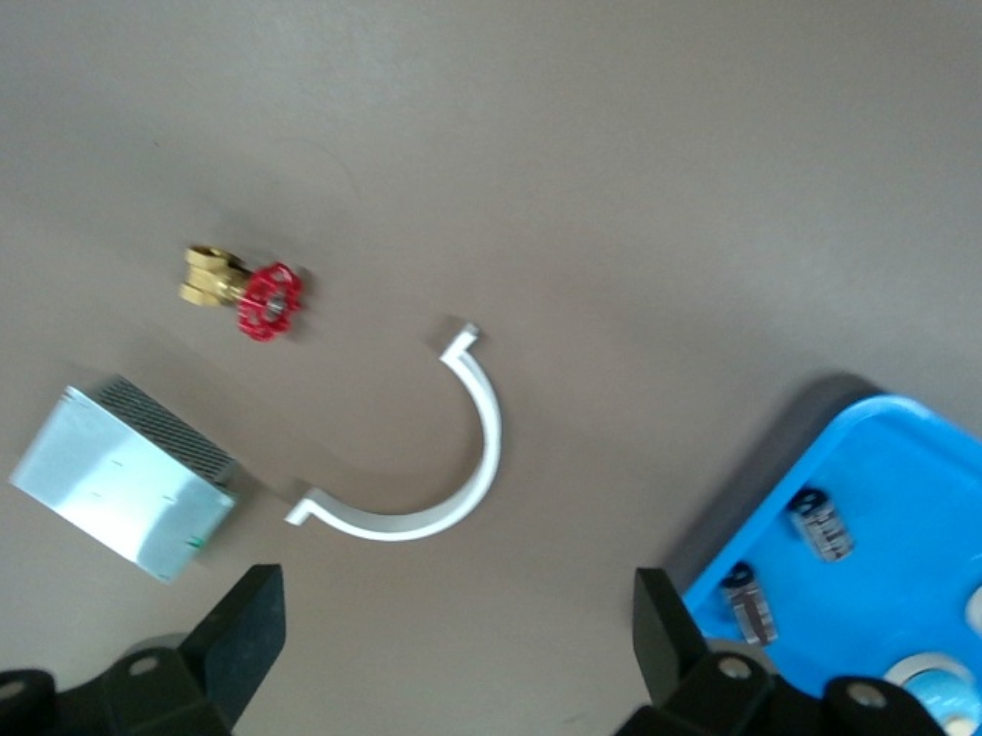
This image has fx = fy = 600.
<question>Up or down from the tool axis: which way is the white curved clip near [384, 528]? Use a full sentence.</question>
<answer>In the gripper's frame, the vertical direction toward the white curved clip near [384, 528] is down.</answer>
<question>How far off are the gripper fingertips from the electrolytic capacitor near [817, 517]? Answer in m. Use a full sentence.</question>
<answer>The gap between the jaw tips and the electrolytic capacitor near [817, 517] is about 0.338 m.</answer>
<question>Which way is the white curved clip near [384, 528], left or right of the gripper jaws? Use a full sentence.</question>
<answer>Relative to my fingers, the white curved clip near [384, 528] is on my left.</answer>
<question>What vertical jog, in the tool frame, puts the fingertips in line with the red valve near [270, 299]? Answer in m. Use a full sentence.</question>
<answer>The up/down move of the end effector in its own frame that lines it up with the red valve near [270, 299] is 0.090 m up.</answer>
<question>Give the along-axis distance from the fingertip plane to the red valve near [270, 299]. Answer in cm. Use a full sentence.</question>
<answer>Along the gripper's pointing direction, the red valve near [270, 299] lies ahead of the fingertips by 21.1 cm.</answer>
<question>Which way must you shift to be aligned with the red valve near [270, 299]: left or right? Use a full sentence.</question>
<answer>To bring the tool in line with the red valve near [270, 299], nudge it left.</answer>
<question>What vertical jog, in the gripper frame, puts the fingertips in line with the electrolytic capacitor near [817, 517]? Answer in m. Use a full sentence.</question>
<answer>The up/down offset of the electrolytic capacitor near [817, 517] from the tool axis, in the gripper frame, is 0.058 m down.</answer>
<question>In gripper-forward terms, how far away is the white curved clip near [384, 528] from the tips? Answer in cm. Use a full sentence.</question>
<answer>Along where the gripper points, the separation between its tips and the white curved clip near [384, 528] is 26.9 cm.</answer>
